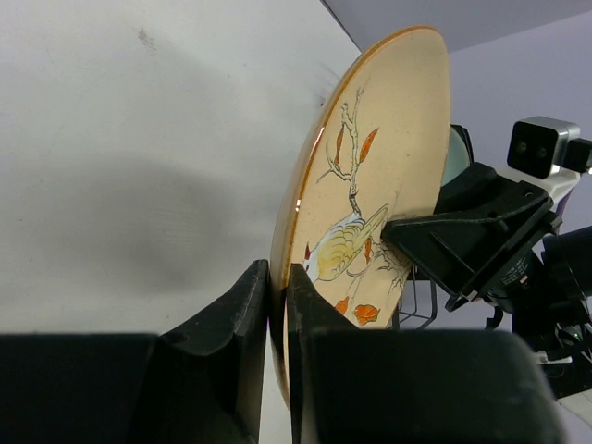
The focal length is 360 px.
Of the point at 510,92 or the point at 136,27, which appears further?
the point at 510,92

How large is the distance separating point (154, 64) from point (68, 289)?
20.2cm

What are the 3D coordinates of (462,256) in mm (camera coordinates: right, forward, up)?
(123, 260, -21)

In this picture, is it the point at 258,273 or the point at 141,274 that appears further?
the point at 141,274

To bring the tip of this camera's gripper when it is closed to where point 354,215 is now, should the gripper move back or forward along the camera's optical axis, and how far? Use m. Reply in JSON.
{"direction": "forward", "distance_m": 0.045}

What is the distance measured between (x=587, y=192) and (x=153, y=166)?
76.4 cm

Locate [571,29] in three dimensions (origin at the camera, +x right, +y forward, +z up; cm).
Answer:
(54.9, 70.5, 39.1)

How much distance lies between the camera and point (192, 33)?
0.359m

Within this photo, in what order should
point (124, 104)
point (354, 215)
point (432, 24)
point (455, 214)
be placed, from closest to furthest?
1. point (354, 215)
2. point (455, 214)
3. point (124, 104)
4. point (432, 24)

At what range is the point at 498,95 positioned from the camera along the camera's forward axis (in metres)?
0.767

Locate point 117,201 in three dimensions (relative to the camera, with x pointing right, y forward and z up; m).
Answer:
(-0.136, 0.279, 0.021)

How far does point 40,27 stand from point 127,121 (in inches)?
3.10

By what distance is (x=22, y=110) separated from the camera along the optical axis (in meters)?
0.228

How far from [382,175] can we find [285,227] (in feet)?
0.357

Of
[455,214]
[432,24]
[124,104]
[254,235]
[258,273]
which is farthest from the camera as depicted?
[432,24]

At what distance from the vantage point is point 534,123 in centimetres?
27.5

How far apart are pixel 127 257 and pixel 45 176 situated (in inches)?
3.18

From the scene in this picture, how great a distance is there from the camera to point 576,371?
0.988ft

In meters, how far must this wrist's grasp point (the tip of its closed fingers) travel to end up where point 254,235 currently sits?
0.272

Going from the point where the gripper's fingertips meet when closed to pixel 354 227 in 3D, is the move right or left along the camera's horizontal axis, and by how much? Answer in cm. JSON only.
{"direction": "right", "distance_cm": 4.0}

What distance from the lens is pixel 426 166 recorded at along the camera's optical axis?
24.2 centimetres

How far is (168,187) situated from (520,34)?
81.8 centimetres

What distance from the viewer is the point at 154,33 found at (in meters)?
0.318

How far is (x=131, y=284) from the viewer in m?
0.284

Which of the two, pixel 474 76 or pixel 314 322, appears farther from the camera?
pixel 474 76

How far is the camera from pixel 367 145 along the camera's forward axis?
17.9cm

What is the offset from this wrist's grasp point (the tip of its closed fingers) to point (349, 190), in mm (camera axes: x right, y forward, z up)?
(34, 29, 36)
